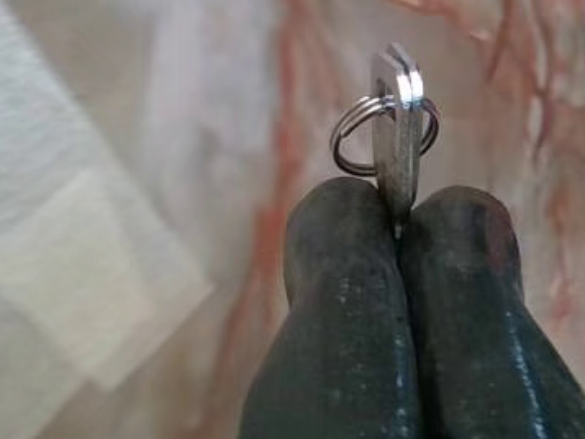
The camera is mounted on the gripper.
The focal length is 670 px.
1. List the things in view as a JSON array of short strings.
["dark gripper fingers", "flat silver metal piece", "metal ring", "off-white sheets", "surface with reddish streaks"]
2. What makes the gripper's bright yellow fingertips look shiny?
The fingertips are black, not yellow.
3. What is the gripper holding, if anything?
The gripper is holding a small, flat silver metal piece, like a key, with a ring through it.
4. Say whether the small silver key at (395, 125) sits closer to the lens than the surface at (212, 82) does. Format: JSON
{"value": true}
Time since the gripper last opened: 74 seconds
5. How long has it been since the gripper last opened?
It has been 74 seconds since the gripper last opened.
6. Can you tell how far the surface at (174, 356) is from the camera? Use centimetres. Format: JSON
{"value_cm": 15.6}
